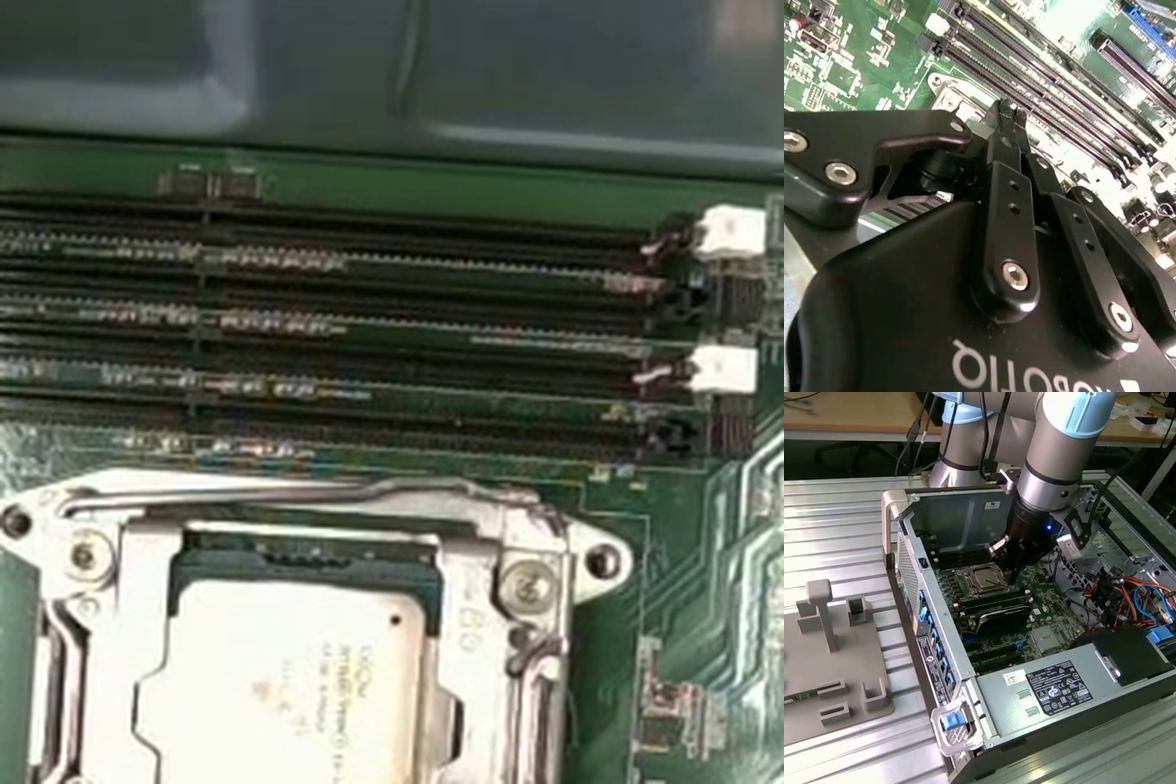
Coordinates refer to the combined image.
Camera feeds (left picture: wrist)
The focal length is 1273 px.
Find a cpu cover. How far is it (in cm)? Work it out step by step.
Pixel: (513, 731)
Edge pixels: (34, 699), (560, 733)
Size in pixels = √((560 − 34)² + (733 − 699)²) = 527 px
Real size ≈ 8.2 cm
Depth = focal length × real size ÷ size in pixels = 1273 × 8.2 ÷ 527 = 19.8 cm
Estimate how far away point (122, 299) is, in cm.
20.2
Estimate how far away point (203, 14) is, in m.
0.168
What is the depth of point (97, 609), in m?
0.199
